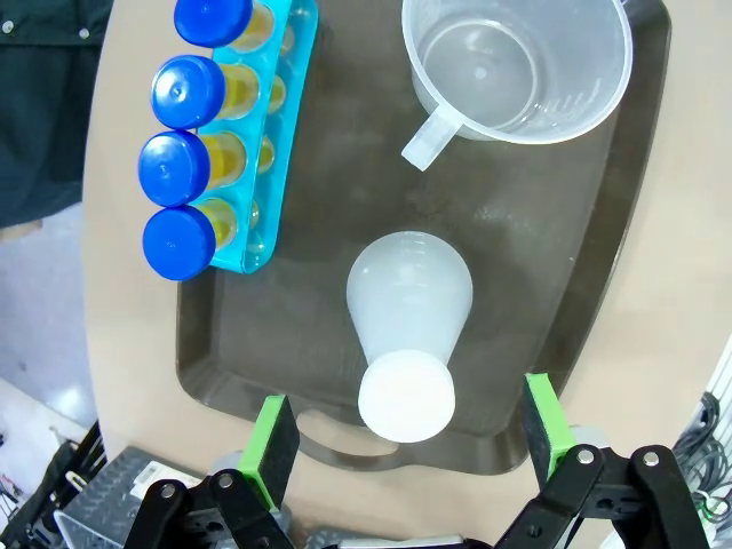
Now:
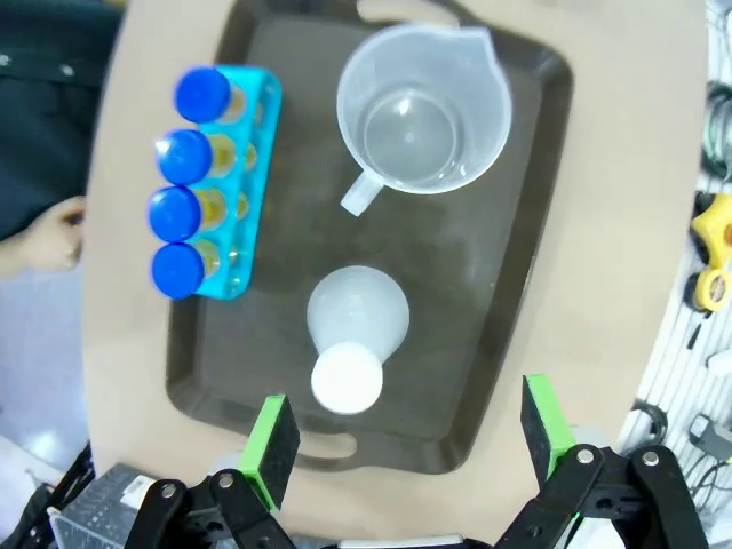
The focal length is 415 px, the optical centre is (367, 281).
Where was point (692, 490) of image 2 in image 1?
[727, 486]
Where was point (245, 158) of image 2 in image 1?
[270, 94]
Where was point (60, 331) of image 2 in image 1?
[81, 289]
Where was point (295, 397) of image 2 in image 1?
[328, 383]
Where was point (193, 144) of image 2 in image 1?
[200, 75]
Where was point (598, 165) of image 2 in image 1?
[691, 127]
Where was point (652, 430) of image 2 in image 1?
[703, 418]
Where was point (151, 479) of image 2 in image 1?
[164, 467]
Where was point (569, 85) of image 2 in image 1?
[666, 27]
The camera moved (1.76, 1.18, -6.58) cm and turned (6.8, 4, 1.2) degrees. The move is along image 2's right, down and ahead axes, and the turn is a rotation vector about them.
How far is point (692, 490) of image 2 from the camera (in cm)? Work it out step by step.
Match in image 1: (727, 486)
Lens distortion: too large to triangulate
Estimated depth: about 50.0 cm
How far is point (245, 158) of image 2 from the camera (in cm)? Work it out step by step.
Match in image 1: (270, 94)
Lens distortion: too large to triangulate
Estimated depth: about 27.7 cm
